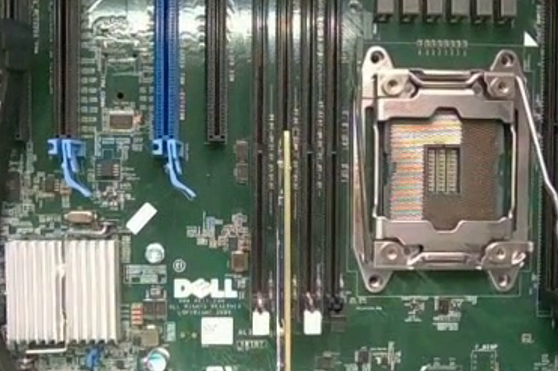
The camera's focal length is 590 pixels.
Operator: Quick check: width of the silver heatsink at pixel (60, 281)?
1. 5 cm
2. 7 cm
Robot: 1
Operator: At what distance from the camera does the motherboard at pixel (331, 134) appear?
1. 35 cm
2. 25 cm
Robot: 2
